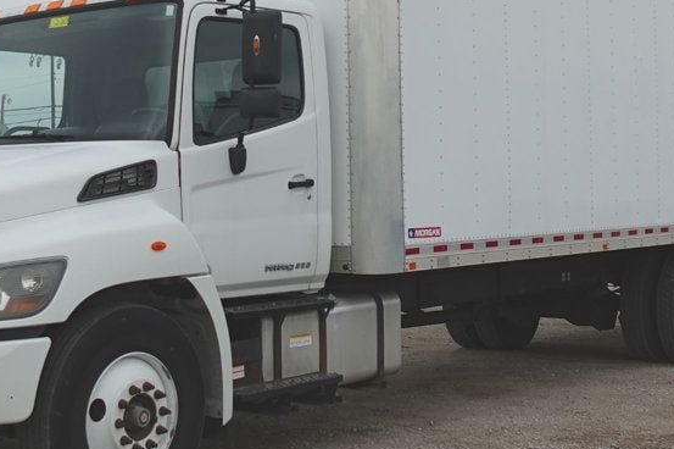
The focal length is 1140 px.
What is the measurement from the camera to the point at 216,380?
5.94 meters

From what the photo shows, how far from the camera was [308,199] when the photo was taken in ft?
21.7

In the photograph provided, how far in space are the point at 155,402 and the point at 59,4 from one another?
2.38 m

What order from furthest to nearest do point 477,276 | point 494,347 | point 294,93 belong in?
1. point 494,347
2. point 477,276
3. point 294,93

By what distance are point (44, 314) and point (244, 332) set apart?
5.48ft

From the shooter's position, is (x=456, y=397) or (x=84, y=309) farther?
(x=456, y=397)

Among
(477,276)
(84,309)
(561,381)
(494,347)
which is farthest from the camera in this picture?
(494,347)

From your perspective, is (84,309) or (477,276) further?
(477,276)

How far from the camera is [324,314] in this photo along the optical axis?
271 inches

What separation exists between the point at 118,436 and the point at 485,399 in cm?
426

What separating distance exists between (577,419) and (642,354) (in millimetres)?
2740

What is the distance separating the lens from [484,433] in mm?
7684

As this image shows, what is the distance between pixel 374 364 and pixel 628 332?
4.10 meters

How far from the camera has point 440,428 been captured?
7837 mm

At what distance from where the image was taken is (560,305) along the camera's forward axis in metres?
10.4

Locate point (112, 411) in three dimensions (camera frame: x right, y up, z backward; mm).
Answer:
(-1054, -878, -5334)

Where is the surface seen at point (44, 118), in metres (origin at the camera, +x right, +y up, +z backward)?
(-1.58, 0.57, -6.05)

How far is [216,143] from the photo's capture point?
605cm

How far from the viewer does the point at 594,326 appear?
10.7 metres

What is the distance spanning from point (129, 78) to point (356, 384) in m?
2.56

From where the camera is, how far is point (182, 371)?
5.65 m

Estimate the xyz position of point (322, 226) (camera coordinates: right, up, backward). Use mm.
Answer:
(-88, -10, -6744)
